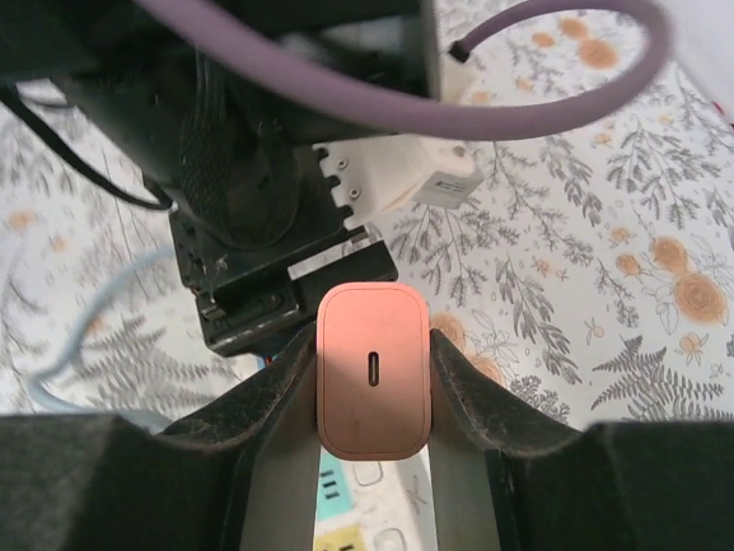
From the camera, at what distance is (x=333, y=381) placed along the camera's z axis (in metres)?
0.120

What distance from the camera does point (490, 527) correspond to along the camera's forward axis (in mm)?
60

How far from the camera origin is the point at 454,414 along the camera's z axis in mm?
86

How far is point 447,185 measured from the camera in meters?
0.236

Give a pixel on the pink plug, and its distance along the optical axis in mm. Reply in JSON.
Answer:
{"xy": [373, 354], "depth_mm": 122}

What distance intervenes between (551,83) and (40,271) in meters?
0.473

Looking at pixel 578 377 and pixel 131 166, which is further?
pixel 131 166

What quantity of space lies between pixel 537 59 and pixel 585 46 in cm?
5.6

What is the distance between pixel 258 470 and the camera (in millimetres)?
68

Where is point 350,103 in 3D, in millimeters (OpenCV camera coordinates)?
(-3, -35, 101)

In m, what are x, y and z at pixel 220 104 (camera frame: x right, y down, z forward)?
(-0.047, -0.055, 0.162)

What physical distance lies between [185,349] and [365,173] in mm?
209

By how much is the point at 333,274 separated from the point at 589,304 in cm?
23.1

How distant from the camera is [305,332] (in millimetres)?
138

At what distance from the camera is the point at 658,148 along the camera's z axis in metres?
0.444

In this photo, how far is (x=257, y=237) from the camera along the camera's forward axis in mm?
223

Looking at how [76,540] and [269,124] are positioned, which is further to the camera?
[269,124]

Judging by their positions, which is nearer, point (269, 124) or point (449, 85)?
point (269, 124)
